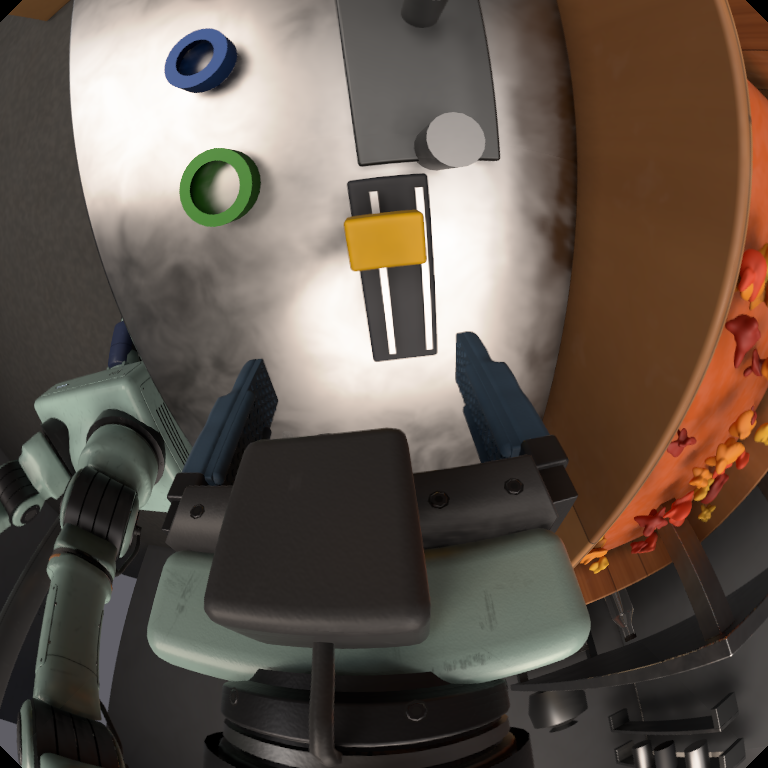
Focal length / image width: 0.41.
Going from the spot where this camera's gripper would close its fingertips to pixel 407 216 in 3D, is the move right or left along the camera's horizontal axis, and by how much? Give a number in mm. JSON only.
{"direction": "right", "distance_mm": 26}

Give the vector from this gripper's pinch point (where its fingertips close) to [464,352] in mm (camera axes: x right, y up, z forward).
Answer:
(46, 6, -23)

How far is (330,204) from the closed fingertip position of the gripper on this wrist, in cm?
15.2

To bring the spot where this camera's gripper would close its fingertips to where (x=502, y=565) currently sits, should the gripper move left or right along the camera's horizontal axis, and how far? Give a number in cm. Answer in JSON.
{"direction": "right", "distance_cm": 3.4}

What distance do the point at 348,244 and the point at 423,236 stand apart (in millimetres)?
47

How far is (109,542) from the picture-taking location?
251mm

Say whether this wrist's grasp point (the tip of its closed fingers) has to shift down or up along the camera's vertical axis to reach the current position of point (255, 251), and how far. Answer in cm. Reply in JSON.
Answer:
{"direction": "up", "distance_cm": 10.5}

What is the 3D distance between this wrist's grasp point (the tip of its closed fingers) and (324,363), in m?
0.159

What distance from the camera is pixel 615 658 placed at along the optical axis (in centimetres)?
74.0

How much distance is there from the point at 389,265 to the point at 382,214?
0.110ft

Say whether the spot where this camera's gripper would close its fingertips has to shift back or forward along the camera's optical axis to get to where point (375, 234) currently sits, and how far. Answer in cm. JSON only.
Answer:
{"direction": "forward", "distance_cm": 2.3}

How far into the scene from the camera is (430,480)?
0.071 metres

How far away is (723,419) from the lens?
0.357 meters

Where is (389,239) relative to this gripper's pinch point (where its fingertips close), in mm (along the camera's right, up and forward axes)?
(15, 82, 26)

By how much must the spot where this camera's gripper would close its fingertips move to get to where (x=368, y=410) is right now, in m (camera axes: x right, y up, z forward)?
(-0.005, -0.037, 0.190)

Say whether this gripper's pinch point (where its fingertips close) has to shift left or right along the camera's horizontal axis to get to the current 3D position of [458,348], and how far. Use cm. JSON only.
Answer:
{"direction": "right", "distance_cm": 4.7}

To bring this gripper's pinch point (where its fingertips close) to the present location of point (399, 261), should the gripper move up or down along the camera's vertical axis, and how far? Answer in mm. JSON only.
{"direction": "up", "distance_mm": 70}

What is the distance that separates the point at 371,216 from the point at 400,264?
0.036 m

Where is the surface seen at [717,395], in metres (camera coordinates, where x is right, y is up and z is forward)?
(0.547, -0.019, 0.314)

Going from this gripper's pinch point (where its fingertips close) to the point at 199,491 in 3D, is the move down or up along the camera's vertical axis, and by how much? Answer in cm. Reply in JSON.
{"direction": "down", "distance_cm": 3.7}
